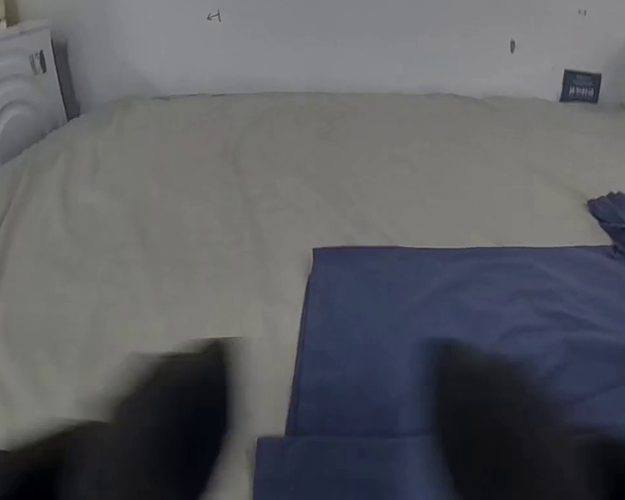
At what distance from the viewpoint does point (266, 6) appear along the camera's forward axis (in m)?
0.956

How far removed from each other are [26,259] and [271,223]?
375 millimetres

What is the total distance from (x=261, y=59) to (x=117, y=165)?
64.2 centimetres

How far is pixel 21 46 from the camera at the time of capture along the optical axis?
0.794m

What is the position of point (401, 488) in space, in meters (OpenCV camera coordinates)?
(0.063, 0.181, 0.238)

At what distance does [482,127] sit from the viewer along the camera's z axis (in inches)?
30.58

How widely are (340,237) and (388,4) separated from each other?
86.6 centimetres

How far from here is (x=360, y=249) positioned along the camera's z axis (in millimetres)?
449

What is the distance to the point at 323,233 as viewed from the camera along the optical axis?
48.1 centimetres

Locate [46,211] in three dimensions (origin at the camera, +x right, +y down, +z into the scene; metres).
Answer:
(-0.465, -0.046, 0.537)

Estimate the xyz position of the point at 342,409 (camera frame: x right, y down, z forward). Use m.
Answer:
(0.024, 0.136, 0.298)

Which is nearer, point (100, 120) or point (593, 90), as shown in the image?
point (100, 120)

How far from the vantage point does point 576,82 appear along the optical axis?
3.219ft

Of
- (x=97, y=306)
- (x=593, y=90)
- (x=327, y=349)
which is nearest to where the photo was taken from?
(x=327, y=349)

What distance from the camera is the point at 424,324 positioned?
0.359 m

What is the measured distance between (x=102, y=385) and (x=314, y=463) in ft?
0.685

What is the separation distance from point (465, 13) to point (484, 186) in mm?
736

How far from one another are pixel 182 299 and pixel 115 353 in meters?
0.097

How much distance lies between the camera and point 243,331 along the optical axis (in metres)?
0.366

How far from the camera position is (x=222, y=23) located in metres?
0.997

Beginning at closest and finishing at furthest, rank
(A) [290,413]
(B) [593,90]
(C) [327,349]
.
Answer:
(A) [290,413], (C) [327,349], (B) [593,90]

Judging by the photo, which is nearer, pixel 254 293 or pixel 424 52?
pixel 254 293

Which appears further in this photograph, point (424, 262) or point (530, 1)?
point (530, 1)
